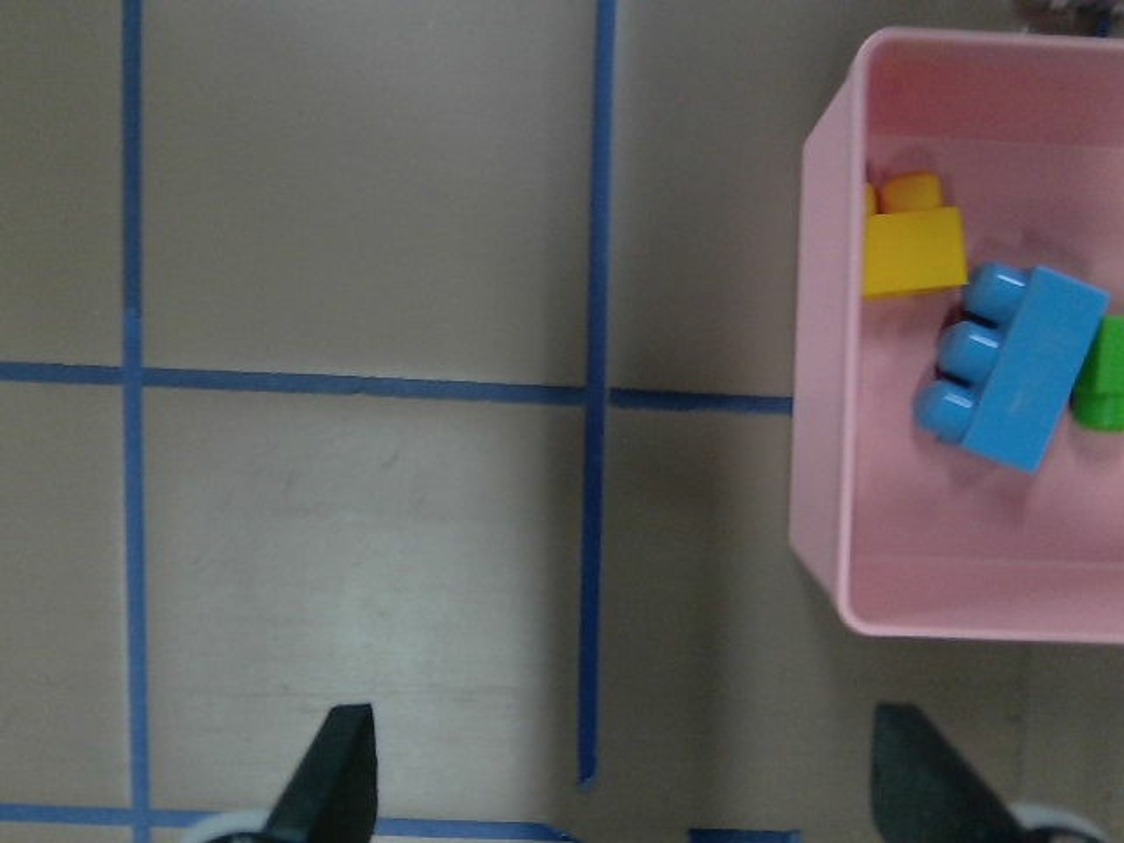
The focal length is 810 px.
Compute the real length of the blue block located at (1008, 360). 0.095 m.
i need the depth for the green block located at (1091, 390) 0.405 m.
